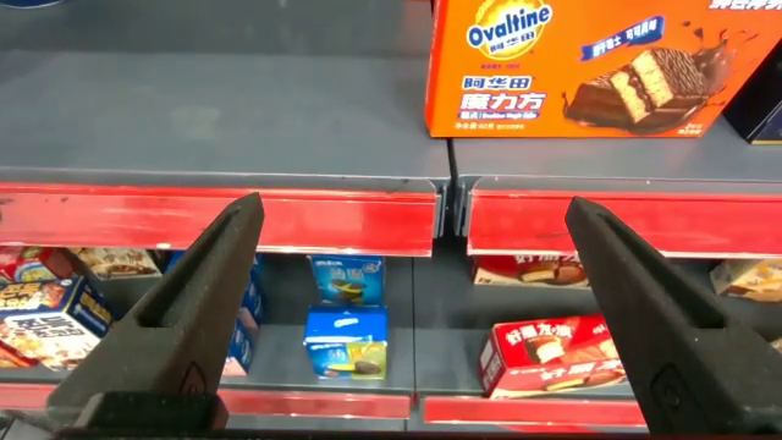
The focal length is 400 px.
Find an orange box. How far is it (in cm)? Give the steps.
Position in the image: (552, 67)
Endpoints: (429, 68), (754, 68)
Size in the image = 754 - 429 = 325 px
True size: about 18.1 cm
Depth = focal length * true size / size in the image = 400 * 18.1 / 325 = 22.3 cm
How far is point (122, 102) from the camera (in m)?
0.293
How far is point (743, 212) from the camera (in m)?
0.236
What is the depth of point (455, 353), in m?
0.601
